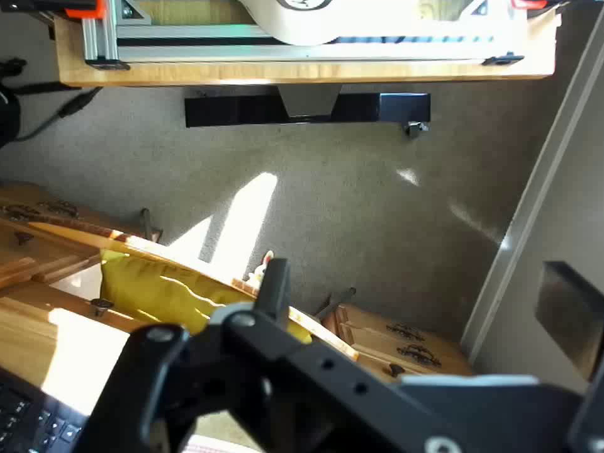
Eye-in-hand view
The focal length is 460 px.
The estimated depth of the point at (455, 198) from the camera is one thousand two hundred ninety-nine millimetres.
From the lens, the point at (246, 67) is about five hundred sixty-nine millimetres away.
Of the two, the point at (408, 432) and the point at (270, 236), the one nearest the camera is the point at (408, 432).
